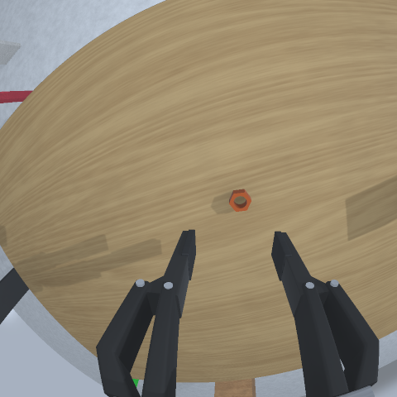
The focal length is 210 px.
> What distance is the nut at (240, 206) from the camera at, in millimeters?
Somewhere near 209 mm.
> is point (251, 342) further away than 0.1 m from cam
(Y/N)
Y.
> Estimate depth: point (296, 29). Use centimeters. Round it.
Close to 14 cm.
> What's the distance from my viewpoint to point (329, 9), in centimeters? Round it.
12 cm, roughly.
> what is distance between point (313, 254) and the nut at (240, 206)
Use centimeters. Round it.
My estimate is 12 cm.
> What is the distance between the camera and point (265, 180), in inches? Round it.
Close to 8 in.
